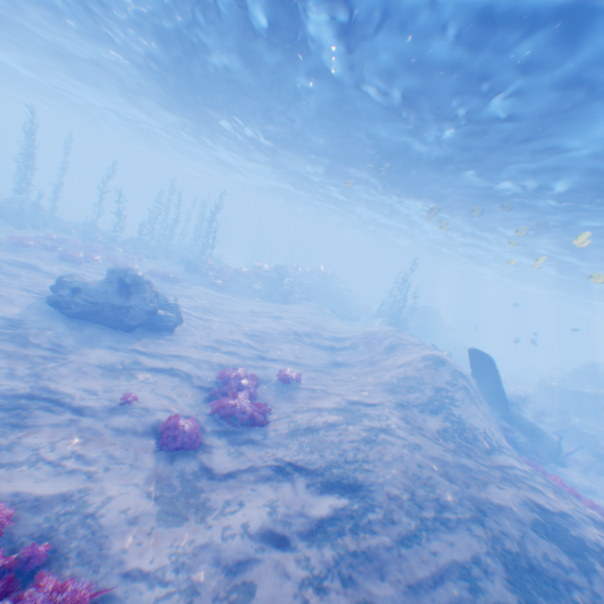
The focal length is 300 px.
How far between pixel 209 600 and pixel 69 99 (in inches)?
1894

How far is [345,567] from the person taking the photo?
17.0ft

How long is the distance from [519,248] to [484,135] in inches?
784

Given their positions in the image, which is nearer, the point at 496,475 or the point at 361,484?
the point at 361,484

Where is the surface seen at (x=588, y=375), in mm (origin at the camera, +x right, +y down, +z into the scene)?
(26986, 6891, 28453)

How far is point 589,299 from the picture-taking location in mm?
40375

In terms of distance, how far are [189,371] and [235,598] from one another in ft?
24.6

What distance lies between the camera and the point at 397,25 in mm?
8961

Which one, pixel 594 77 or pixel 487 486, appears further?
pixel 594 77

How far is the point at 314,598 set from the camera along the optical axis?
4738 mm

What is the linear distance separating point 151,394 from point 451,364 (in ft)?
38.4

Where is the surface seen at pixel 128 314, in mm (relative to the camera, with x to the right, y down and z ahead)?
(-7092, 522, 12367)

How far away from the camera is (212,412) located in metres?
9.06

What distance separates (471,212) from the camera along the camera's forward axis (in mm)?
16438

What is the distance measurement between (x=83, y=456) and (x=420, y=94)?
608 inches

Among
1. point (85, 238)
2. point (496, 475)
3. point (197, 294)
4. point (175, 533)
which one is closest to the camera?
point (175, 533)

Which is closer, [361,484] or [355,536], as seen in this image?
[355,536]

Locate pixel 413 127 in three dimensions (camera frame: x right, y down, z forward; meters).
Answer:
(5.24, -8.16, 14.16)

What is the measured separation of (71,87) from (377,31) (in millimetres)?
33763

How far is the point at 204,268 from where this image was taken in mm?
27750

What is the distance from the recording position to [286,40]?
11344mm

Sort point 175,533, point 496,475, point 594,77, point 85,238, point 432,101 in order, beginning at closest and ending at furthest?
point 175,533 < point 496,475 < point 594,77 < point 432,101 < point 85,238

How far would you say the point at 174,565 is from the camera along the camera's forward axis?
4.93 meters
